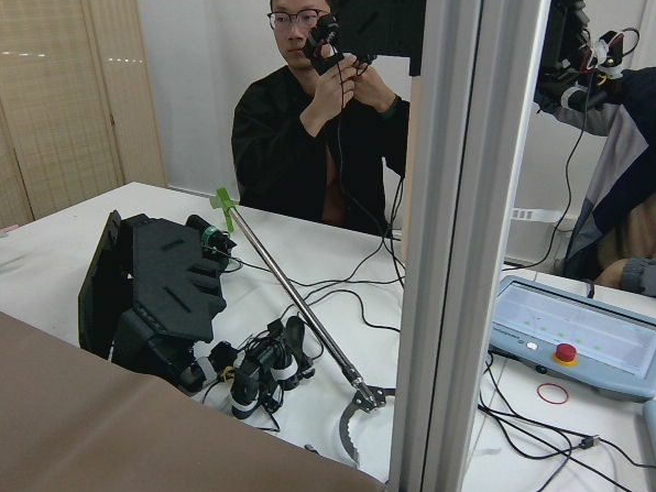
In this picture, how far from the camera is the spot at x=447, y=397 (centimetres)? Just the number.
39.3
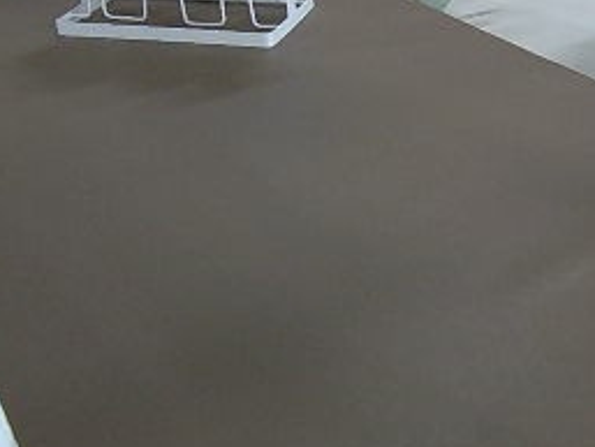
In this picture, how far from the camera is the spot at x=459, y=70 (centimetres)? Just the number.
95.4
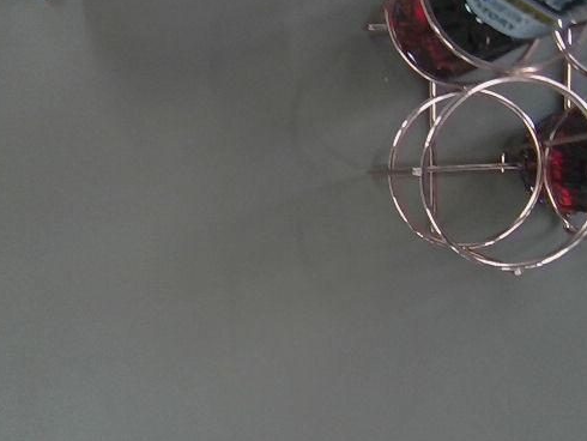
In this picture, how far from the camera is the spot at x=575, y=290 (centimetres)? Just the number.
40.1
